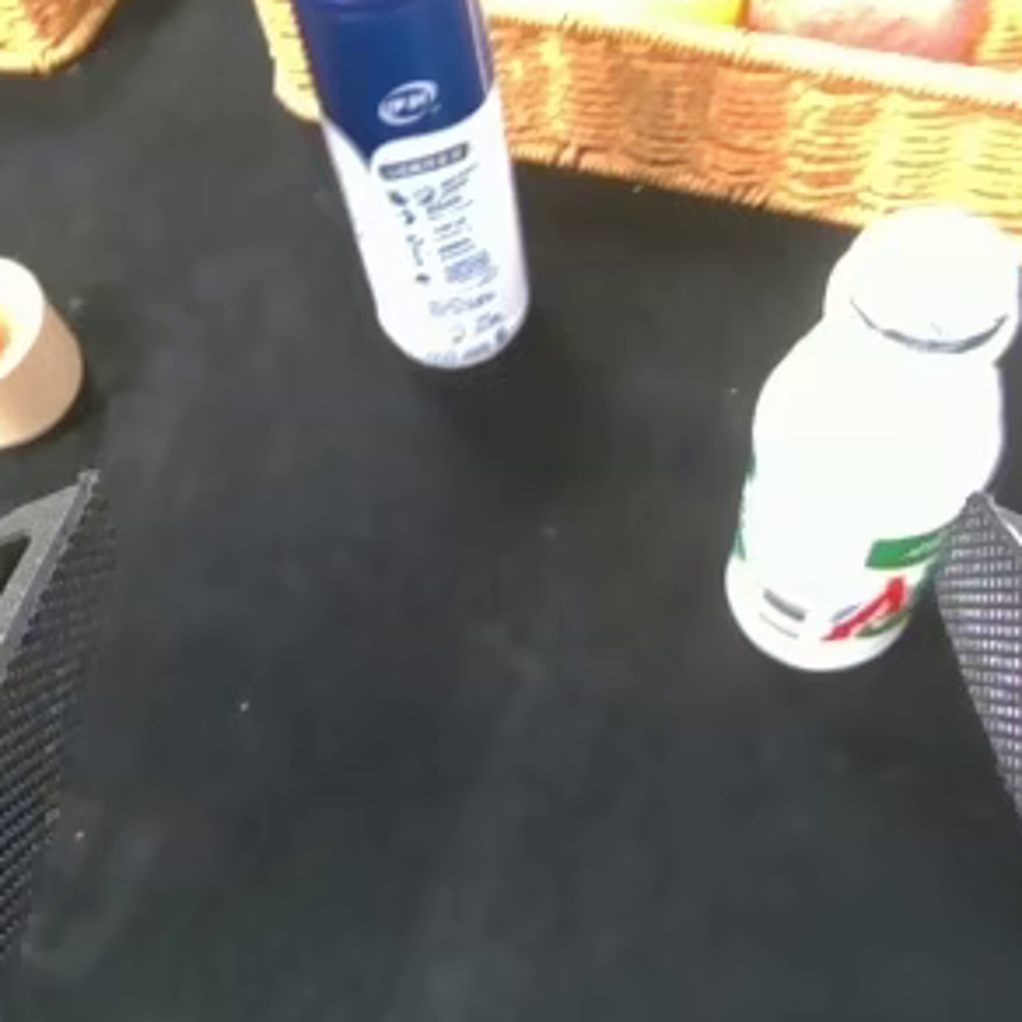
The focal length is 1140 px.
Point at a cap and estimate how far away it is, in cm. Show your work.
Position in the image: (929, 267)
Edges: (858, 239), (1014, 317)
Span in pixels = √((1014 − 858)² + (317 − 239)²) = 174 px
Actual span ≈ 3.1 cm
Distance = focal length × actual span ÷ span in pixels = 1140 × 3.1 ÷ 174 = 20.3 cm
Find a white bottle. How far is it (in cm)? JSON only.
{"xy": [883, 397], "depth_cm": 21.4}
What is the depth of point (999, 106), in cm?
31.9
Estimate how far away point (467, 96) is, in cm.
28.6
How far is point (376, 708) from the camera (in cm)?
33.5
